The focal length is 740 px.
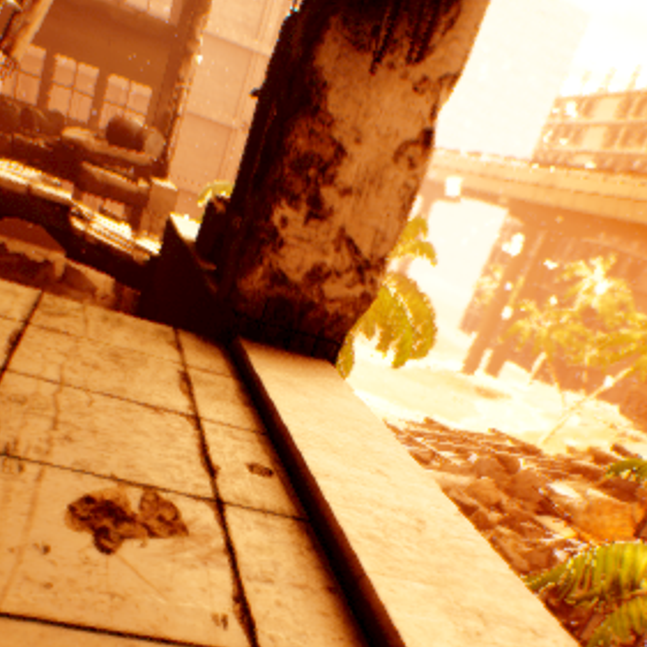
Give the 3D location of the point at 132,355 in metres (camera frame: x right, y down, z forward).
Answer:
(-0.67, 0.12, 2.55)

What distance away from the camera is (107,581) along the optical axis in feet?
3.78

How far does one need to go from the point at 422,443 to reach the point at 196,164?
1803cm

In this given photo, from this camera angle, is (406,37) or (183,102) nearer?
(406,37)

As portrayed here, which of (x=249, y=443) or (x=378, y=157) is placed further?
(x=378, y=157)

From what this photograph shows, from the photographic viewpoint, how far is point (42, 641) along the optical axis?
947 mm

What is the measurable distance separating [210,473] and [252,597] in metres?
0.54

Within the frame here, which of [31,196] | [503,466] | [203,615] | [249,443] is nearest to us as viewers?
[203,615]

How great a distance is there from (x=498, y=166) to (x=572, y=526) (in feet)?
174

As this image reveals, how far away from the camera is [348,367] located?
22.4 m

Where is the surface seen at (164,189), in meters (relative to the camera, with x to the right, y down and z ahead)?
(-2.69, -2.09, 12.76)

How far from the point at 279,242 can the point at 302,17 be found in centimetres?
83

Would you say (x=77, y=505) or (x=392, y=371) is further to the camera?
(x=392, y=371)

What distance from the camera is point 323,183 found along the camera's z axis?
302 centimetres

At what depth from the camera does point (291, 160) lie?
9.74 ft

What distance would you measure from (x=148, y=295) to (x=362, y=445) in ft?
19.9

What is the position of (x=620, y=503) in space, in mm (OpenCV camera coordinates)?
(13447, 8420, 34158)

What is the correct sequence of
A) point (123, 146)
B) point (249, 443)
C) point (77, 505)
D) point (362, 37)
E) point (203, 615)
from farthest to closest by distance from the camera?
point (123, 146), point (362, 37), point (249, 443), point (77, 505), point (203, 615)

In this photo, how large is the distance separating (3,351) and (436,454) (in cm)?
3703

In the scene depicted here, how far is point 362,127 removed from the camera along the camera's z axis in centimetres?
301

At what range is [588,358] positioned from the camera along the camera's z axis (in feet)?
223

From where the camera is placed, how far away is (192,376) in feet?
8.37

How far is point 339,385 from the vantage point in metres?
2.88
